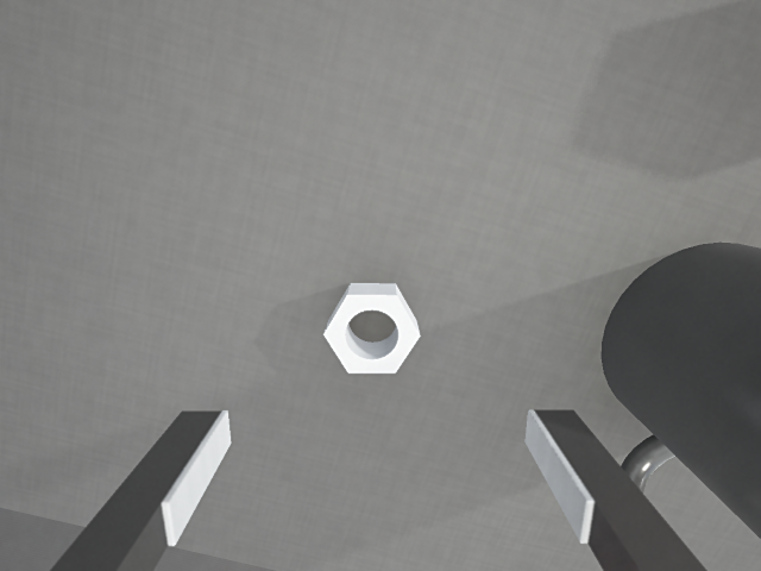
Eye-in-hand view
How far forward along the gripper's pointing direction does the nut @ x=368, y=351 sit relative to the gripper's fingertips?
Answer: About 6 cm
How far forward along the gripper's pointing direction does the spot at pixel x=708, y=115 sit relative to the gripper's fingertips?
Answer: About 7 cm
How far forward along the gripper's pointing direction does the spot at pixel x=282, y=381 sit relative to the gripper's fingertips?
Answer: About 7 cm
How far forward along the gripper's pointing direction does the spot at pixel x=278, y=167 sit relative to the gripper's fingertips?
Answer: About 7 cm
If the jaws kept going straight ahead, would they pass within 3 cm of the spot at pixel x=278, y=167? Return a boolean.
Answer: False
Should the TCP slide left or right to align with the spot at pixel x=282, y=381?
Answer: Left
